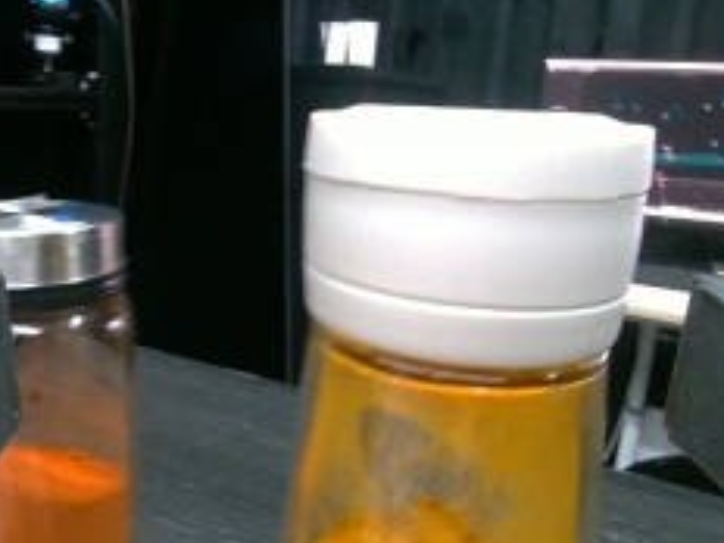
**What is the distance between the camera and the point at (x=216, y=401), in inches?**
approx. 11.4 in

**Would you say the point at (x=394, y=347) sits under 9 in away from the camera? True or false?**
true

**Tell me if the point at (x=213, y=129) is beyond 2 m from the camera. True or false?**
false

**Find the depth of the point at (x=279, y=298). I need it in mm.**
approx. 1269 mm

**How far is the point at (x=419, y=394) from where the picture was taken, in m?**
approx. 0.100 m

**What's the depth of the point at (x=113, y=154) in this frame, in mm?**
approx. 1244 mm

